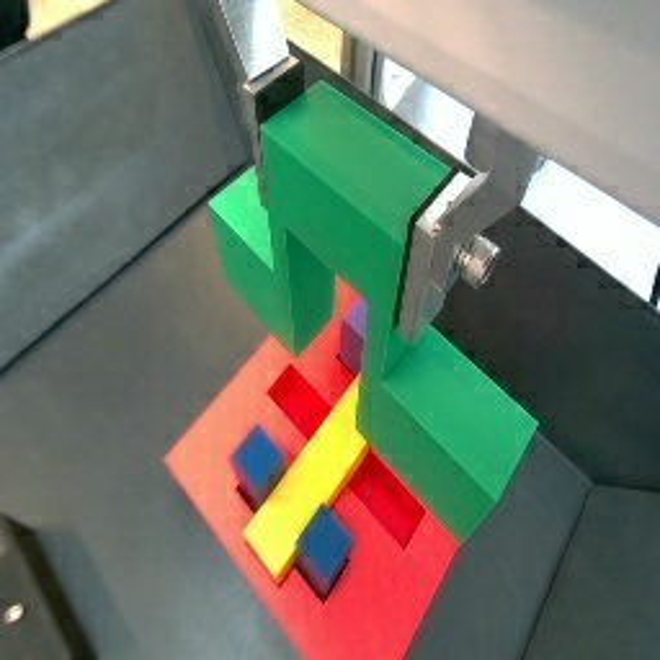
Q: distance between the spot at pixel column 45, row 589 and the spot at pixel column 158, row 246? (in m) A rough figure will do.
~0.32 metres
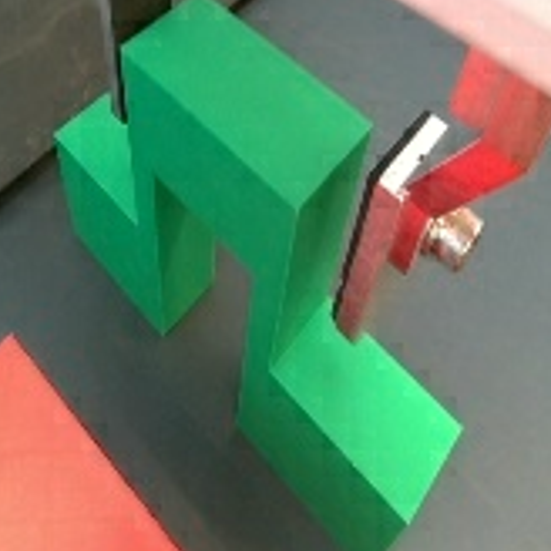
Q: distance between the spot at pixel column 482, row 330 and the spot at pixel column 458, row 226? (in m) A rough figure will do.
~0.12 metres
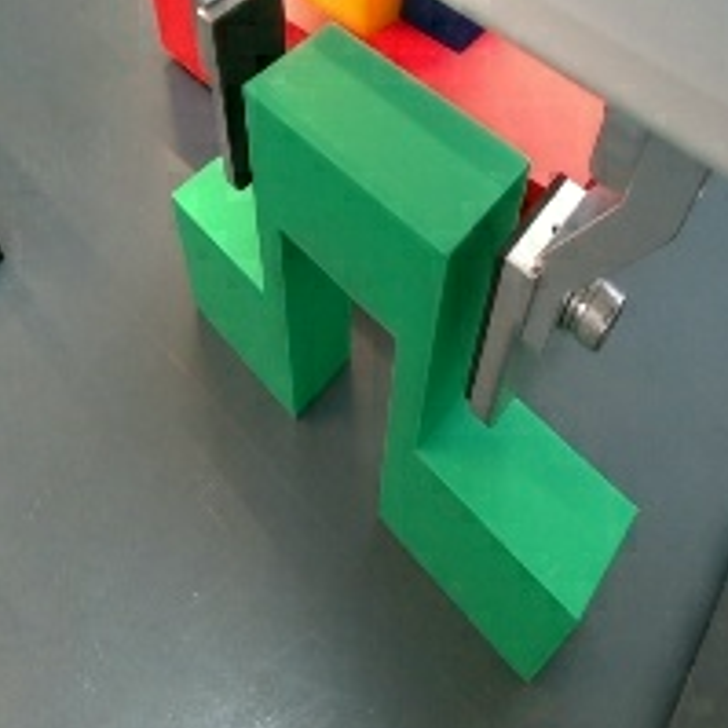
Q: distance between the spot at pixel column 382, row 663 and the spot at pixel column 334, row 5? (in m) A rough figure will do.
~0.19 metres
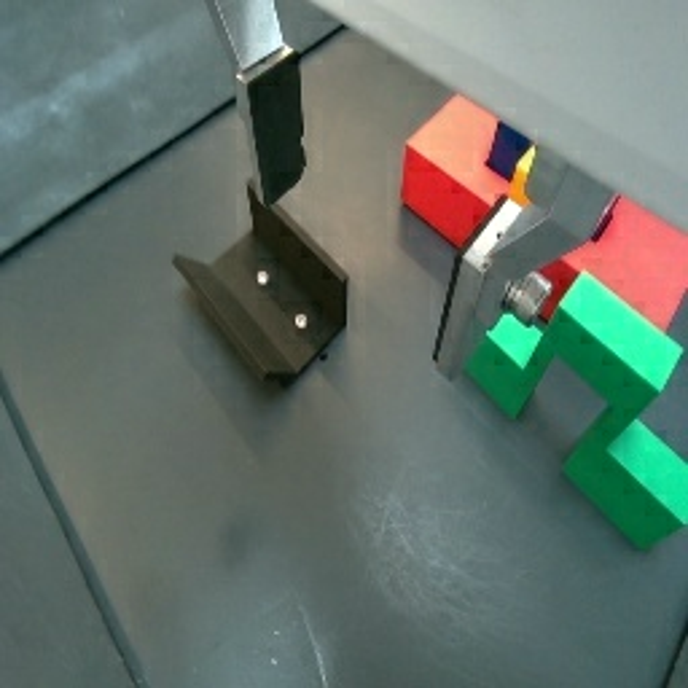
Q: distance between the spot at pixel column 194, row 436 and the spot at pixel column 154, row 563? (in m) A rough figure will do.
~0.07 metres
